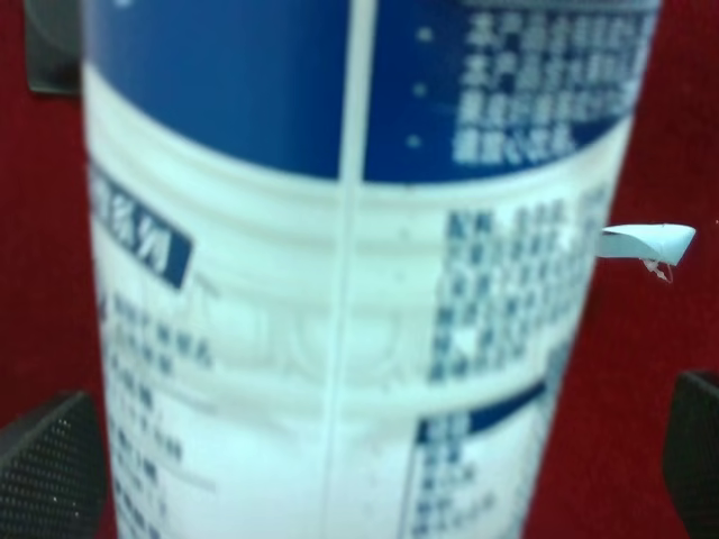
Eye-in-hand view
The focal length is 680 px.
Could you check if the spot at (658, 174) is closer to the camera than 0.8m?
[1] Yes [2] No
Answer: [1] Yes
What depth would a depth sensor at the camera report for the spot at (74, 441)?
[1] 0.109m [2] 0.186m
Answer: [1] 0.109m
i need the depth for the spot at (58, 343)
[1] 0.232m [2] 0.383m
Answer: [2] 0.383m
Work out how far the spot at (37, 354) is from the camera's viewpoint.
[1] 0.240m [2] 0.384m
Answer: [2] 0.384m
The spot at (11, 418) from the spot at (3, 274), distance?
[1] 0.081m [2] 0.021m [3] 0.041m [4] 0.010m
Answer: [1] 0.081m
how far is it the spot at (17, 92) to the spot at (37, 354)
[1] 0.086m [2] 0.155m
Answer: [2] 0.155m
